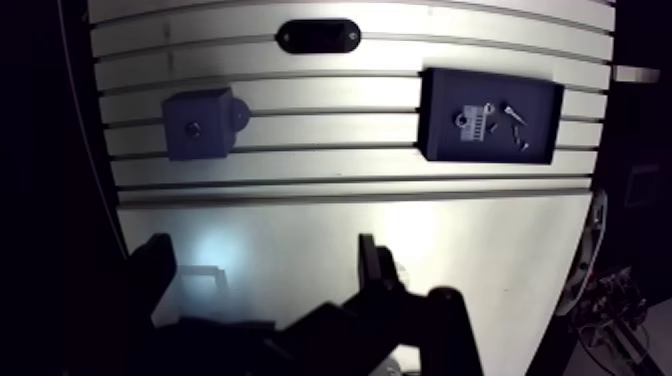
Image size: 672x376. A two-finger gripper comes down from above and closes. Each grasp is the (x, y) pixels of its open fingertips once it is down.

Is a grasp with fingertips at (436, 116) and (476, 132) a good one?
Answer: No

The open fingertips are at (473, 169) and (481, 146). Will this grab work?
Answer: Yes

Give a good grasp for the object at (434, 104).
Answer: [[466, 169], [470, 145]]

